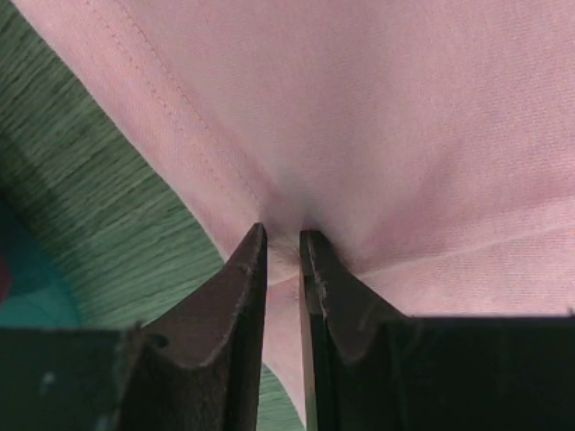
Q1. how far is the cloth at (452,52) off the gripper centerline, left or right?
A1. right by 1.4 inches

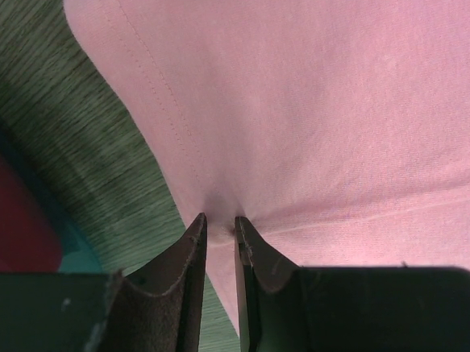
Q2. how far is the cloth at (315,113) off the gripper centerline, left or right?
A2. right by 1.4 inches

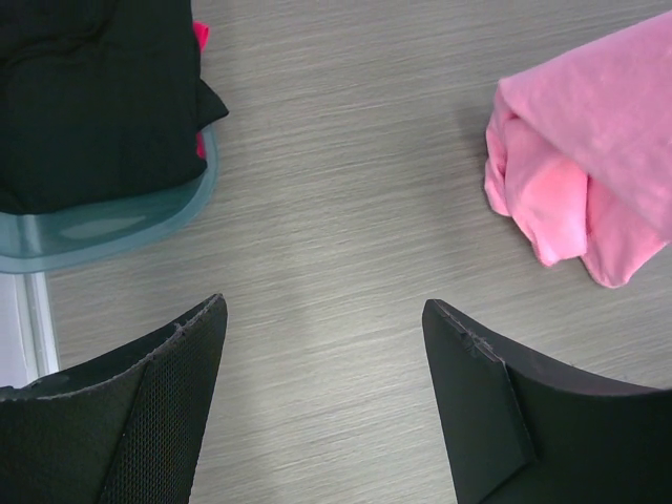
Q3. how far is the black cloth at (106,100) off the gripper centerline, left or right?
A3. left by 8.4 inches

